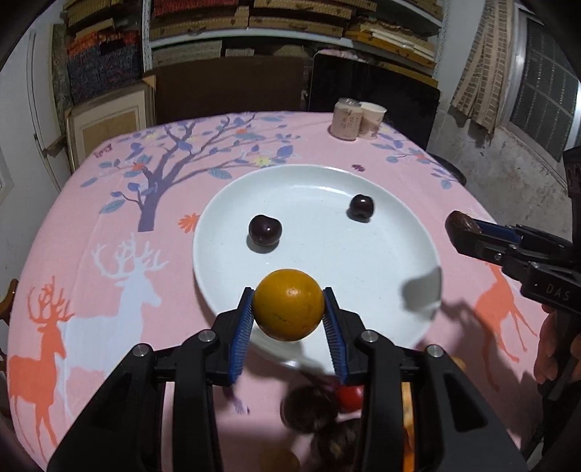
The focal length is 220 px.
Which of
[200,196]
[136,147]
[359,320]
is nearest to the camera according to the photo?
[359,320]

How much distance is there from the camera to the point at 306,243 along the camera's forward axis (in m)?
0.241

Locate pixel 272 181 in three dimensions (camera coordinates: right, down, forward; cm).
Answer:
(-1.9, -7.5, 28.2)

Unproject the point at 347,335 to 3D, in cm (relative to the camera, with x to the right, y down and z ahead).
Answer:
(2.4, 3.8, 8.0)

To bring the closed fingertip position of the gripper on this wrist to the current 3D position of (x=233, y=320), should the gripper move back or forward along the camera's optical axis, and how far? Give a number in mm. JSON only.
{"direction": "back", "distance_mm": 40}

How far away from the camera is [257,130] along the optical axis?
44.8cm

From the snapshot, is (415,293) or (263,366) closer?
(263,366)

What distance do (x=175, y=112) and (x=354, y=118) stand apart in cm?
103.4

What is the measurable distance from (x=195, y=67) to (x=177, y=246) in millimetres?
1168

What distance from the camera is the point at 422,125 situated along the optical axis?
1.279 m

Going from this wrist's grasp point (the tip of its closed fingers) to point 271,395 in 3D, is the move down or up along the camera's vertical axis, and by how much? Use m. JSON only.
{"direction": "down", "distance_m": 0.088}

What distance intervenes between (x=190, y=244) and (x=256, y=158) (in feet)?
0.678

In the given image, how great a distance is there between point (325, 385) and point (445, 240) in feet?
0.888

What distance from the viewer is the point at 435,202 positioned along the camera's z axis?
34.0 cm

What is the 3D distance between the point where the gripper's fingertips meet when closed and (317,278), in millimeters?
89

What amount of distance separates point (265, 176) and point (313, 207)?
2.88 inches

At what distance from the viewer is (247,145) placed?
400 mm

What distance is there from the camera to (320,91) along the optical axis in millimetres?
1035

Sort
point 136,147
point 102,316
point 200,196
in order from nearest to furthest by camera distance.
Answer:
point 102,316, point 200,196, point 136,147

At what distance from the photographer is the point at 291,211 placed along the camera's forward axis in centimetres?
27.2

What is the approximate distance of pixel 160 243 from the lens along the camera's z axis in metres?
0.227

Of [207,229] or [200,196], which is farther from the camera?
[200,196]

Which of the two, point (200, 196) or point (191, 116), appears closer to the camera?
point (200, 196)

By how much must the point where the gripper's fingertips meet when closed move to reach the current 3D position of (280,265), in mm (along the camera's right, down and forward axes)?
(-6, -9, 88)

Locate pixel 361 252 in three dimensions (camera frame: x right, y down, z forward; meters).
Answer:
(0.084, 0.014, 0.242)

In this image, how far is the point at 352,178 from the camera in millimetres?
295

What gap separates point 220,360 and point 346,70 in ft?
4.485
